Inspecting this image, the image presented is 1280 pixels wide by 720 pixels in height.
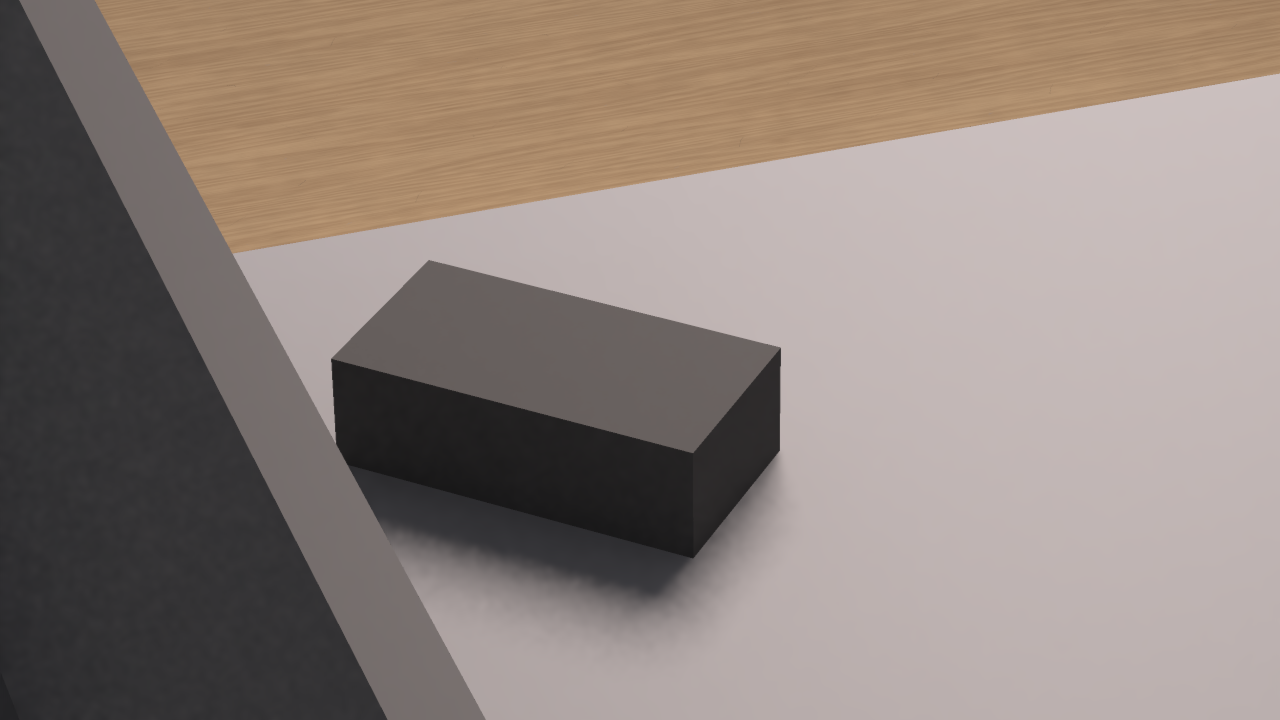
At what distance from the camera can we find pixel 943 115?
276.7 cm

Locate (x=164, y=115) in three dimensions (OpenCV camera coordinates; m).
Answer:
(-0.310, -0.159, 2.777)

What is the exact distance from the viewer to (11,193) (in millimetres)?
602

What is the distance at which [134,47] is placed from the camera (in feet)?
9.366

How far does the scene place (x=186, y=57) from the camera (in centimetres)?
284.2

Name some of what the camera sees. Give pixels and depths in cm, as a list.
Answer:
- block (558,406): 74.8 cm

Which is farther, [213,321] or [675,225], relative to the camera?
[675,225]

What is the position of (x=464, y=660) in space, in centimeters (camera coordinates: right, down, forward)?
(-3.0, 5.1, 72.3)

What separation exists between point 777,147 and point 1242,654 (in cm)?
202.1

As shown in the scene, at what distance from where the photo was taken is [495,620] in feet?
2.403

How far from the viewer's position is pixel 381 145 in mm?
2741

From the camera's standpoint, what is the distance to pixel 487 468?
0.758 meters

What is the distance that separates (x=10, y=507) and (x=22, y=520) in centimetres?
1.1

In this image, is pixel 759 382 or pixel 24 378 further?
pixel 759 382

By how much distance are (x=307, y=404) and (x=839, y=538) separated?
282 millimetres

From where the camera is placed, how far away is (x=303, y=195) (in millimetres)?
2689

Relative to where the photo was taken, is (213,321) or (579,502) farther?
(579,502)

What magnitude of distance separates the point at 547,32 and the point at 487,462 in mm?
2124
